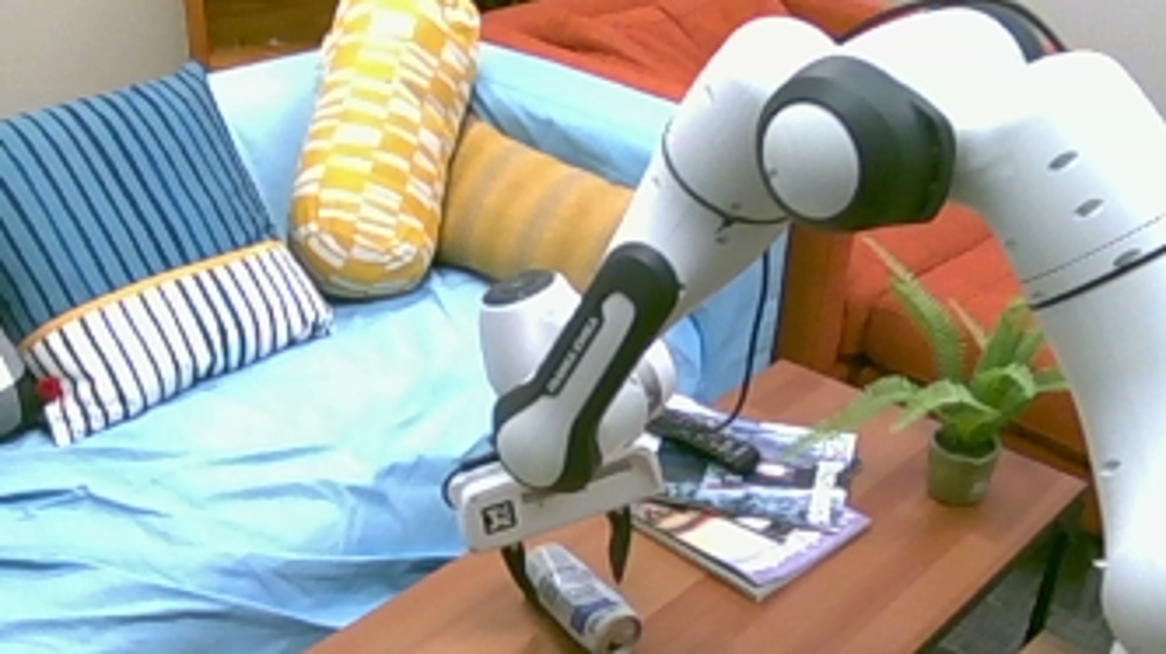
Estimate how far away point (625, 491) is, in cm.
132.0
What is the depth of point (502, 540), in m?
1.307
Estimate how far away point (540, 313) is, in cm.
116.2
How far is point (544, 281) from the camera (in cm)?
117.4
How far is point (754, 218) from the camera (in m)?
0.951
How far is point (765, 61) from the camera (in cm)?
87.5
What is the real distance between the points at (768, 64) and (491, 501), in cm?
52.5
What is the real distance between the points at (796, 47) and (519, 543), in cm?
58.1
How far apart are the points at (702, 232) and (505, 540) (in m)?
0.436
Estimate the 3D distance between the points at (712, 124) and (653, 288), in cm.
12.2
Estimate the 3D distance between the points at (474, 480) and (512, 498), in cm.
4.1
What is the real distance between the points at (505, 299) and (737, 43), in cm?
33.9
